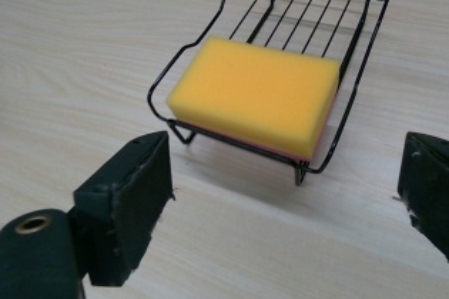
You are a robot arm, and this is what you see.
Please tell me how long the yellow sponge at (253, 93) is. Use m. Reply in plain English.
Somewhere around 0.107 m.
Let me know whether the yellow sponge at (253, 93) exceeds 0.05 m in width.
yep
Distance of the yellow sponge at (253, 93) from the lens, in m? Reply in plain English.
Looks like 0.215 m.
